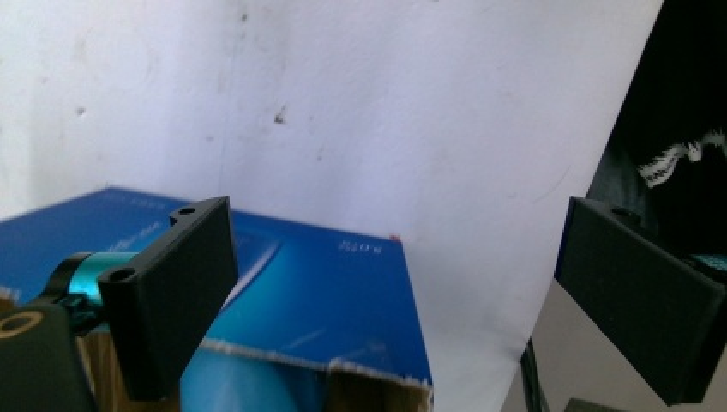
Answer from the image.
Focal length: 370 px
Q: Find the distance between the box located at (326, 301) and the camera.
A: Somewhere near 21.3 cm.
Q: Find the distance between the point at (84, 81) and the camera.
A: Somewhere near 28.5 cm.
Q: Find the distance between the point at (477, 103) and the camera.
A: Somewhere near 29.0 cm.
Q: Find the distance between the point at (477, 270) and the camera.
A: Somewhere near 33.2 cm.
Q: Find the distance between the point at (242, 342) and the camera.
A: Somewhere near 17.0 cm.
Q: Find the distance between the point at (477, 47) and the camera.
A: Somewhere near 27.8 cm.
